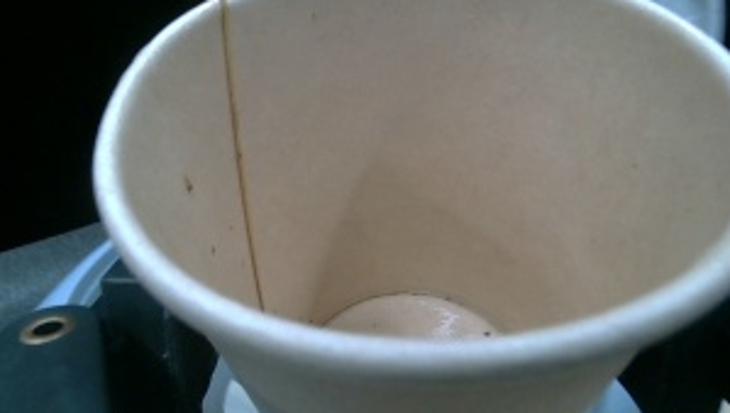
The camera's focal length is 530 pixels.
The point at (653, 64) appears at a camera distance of 78 mm.
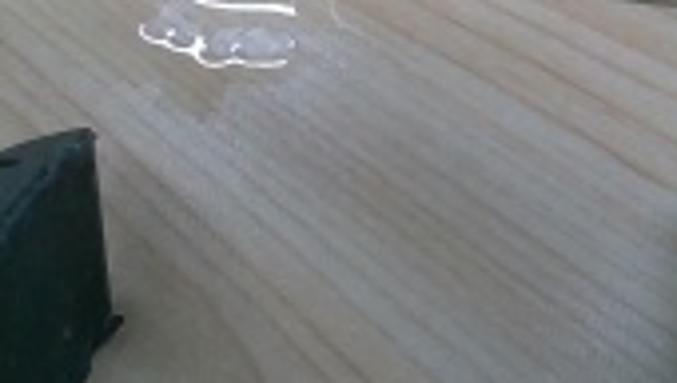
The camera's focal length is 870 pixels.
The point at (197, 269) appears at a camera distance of 106 mm.
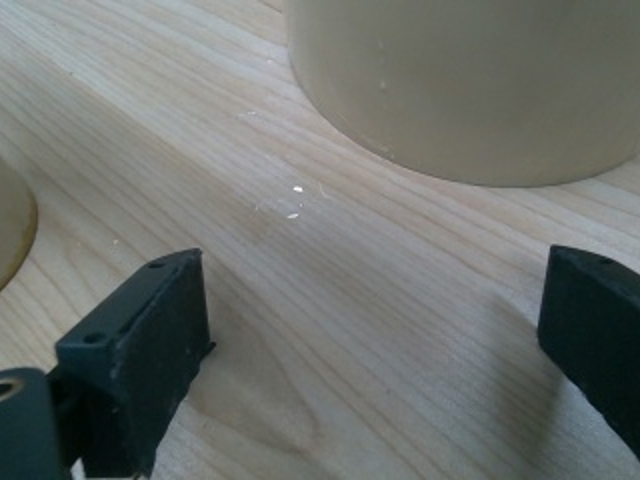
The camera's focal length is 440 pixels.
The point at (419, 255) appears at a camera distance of 111 mm.
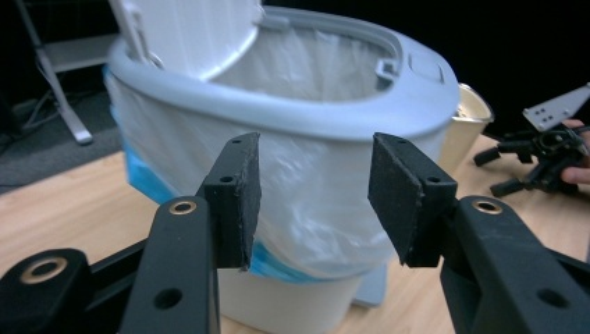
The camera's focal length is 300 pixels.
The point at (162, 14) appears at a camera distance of 164 mm.
